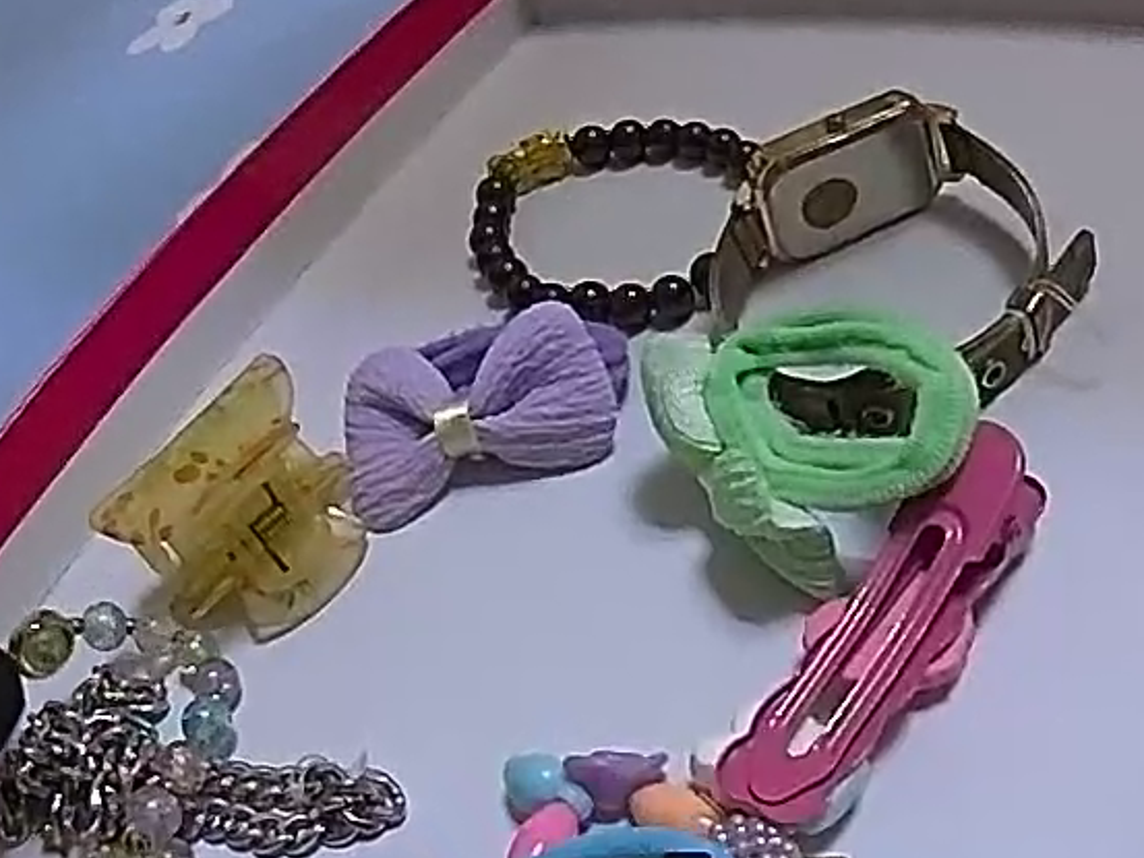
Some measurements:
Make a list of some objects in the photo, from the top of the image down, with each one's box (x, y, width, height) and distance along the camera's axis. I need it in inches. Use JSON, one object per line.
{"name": "wristwatch", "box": [708, 89, 388, 343], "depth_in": 8.1}
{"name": "dark bead bracelet", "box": [468, 118, 285, 217], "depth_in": 9.9}
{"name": "purple bow hair tie", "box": [343, 300, 286, 231], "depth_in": 7.7}
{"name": "green hair tie", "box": [633, 310, 346, 287], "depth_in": 6.5}
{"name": "yellow claw clip", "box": [93, 356, 273, 283], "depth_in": 7.3}
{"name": "pink hair clip", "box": [714, 422, 333, 409], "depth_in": 5.9}

